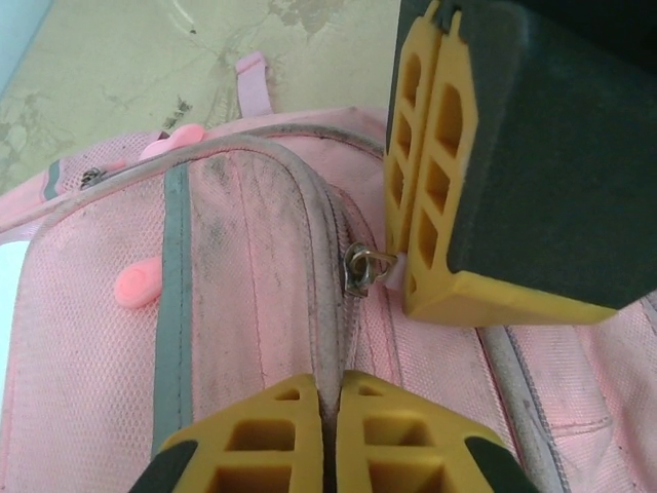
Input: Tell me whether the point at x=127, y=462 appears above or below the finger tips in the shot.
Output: Below
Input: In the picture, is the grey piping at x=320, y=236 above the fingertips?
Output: Yes
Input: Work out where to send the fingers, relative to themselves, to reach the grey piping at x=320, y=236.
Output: 0.2 cm left / 3.1 cm up / 1.8 cm forward
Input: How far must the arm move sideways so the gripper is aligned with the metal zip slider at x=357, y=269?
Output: 0.7 cm right
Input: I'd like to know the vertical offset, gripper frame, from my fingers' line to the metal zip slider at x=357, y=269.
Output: 2.5 cm up
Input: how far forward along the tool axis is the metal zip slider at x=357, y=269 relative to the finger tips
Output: About 1.3 cm
